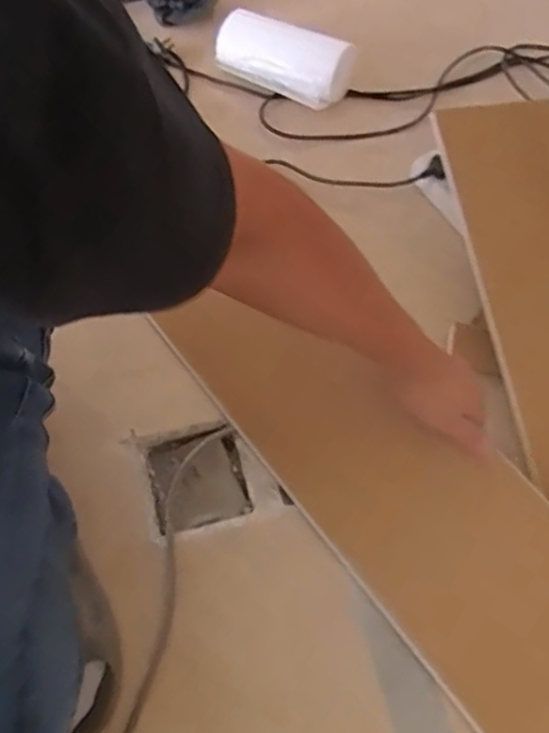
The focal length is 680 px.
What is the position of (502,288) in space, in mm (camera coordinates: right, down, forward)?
(286, -99, 867)

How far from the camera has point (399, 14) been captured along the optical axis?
4.414 feet

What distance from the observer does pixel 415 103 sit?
3.253 feet

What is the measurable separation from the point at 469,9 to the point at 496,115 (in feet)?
1.596

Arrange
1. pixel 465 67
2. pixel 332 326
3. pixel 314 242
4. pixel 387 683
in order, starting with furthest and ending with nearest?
pixel 465 67 > pixel 387 683 > pixel 332 326 > pixel 314 242

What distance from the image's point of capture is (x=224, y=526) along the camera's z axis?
0.712m

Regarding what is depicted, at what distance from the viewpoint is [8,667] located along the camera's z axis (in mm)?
305

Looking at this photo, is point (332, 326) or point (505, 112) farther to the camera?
point (505, 112)

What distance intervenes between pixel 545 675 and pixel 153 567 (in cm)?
38.3

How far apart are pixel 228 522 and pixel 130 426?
0.482ft

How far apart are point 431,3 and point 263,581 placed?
113.6cm

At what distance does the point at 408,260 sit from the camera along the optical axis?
889mm

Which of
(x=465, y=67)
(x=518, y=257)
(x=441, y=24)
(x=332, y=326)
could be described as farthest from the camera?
(x=441, y=24)

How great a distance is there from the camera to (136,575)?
0.687 metres

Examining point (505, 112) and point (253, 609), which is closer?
point (253, 609)

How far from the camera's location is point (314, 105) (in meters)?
0.942

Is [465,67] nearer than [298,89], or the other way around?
[298,89]

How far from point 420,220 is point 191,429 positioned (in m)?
0.405

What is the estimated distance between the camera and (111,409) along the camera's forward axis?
0.748 m

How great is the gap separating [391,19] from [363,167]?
57.9 centimetres

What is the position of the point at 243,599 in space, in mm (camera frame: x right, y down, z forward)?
(-31, 222, 679)

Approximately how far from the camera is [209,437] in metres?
0.769

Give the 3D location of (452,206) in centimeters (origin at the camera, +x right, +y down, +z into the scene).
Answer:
(22.5, -20.2, 86.0)
